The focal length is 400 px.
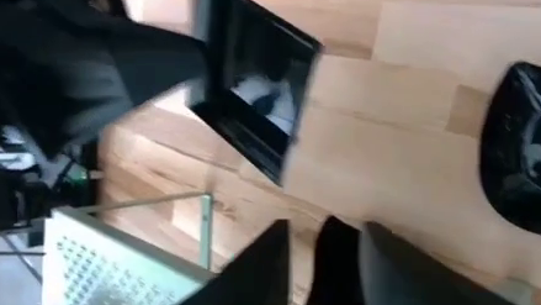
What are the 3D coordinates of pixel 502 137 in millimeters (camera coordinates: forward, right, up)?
(238, 143, 9)

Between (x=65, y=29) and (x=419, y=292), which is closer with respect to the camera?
(x=419, y=292)

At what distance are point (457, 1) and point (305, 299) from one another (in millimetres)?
283

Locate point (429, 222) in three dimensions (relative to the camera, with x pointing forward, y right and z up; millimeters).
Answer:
(291, 120, -53)

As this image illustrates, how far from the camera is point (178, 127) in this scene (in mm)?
523

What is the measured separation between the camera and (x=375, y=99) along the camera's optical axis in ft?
1.06

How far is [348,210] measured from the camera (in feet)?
1.12

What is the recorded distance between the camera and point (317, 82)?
36.6 centimetres

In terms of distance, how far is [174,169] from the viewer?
0.53m

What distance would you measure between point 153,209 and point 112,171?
0.14 metres

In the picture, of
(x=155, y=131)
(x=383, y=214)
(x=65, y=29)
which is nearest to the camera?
(x=65, y=29)

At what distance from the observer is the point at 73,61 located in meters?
0.17

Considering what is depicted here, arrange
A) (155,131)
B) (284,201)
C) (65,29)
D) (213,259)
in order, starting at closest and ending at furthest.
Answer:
(65,29), (284,201), (213,259), (155,131)

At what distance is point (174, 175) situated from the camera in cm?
53.1

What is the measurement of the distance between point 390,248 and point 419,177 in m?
0.23

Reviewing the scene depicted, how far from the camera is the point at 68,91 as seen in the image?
169 mm

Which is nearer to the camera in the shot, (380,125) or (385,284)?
(385,284)

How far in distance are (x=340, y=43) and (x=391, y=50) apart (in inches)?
1.99

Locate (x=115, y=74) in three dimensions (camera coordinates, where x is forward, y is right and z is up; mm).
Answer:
(171, -64, 32)

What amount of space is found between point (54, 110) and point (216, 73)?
0.220 ft

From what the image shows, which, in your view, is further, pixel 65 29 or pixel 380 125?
pixel 380 125

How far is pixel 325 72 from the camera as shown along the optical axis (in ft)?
1.18

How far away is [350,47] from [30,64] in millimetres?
246
